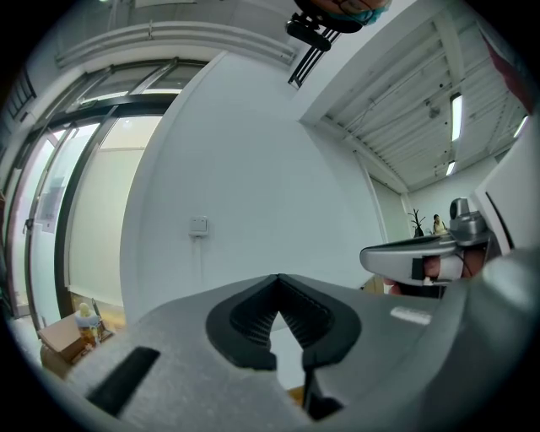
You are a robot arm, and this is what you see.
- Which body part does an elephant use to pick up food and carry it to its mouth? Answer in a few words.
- Its trunk
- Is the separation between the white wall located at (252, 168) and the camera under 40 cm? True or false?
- False
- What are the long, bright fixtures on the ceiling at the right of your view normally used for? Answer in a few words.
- Lighting the room
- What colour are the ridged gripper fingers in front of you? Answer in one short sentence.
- The gripper fingers are black.
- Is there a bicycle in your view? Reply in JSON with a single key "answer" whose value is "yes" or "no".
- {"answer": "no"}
